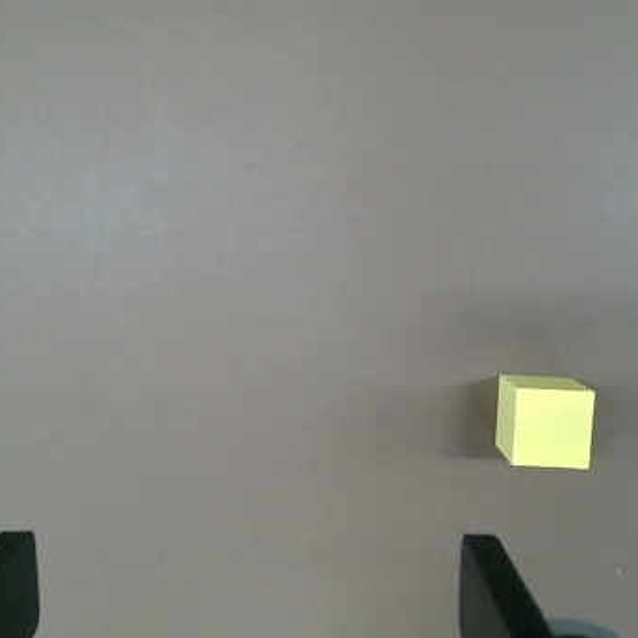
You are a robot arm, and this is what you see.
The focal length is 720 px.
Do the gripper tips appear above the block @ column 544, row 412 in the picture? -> No
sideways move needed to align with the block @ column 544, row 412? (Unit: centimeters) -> Right: 20.5 centimetres
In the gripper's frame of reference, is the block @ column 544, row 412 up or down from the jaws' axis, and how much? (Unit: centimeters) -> Down: 5.7 centimetres
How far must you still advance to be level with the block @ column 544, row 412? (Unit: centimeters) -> 39.3 centimetres
